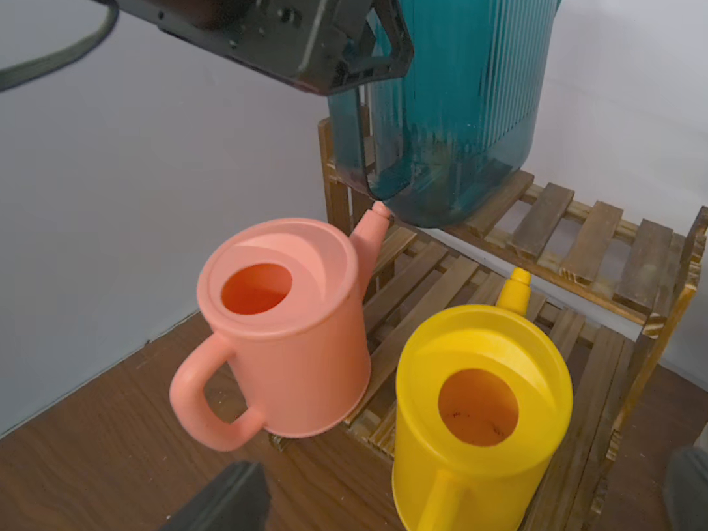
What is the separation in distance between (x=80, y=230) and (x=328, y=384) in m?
0.371

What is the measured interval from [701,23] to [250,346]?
45.9 centimetres

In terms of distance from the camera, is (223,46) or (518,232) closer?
(223,46)

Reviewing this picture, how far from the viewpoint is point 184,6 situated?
0.470 feet

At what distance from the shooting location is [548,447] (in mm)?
199

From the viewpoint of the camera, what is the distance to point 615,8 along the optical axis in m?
0.382

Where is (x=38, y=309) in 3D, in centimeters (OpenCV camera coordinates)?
(-32.6, 3.9, 55.7)

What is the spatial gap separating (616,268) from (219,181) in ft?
1.719

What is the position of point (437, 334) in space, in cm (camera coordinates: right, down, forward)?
(4.7, 3.5, 23.8)

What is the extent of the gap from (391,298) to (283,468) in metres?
0.206

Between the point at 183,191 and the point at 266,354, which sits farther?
the point at 183,191

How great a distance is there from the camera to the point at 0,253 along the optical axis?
0.504 meters

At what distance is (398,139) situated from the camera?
285mm

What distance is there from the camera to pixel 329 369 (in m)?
0.315

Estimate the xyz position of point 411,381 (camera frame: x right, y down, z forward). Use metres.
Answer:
(0.032, 0.055, 0.227)

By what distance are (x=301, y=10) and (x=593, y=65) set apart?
421mm

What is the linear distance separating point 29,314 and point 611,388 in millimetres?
590

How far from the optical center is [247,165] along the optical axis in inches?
26.34

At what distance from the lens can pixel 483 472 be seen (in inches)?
7.74

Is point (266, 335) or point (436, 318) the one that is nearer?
point (436, 318)

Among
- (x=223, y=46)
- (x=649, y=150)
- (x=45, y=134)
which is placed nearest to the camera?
(x=223, y=46)

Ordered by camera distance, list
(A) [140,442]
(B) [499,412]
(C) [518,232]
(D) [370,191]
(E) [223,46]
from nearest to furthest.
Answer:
(E) [223,46] < (B) [499,412] < (C) [518,232] < (D) [370,191] < (A) [140,442]

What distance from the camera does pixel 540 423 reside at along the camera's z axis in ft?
0.675
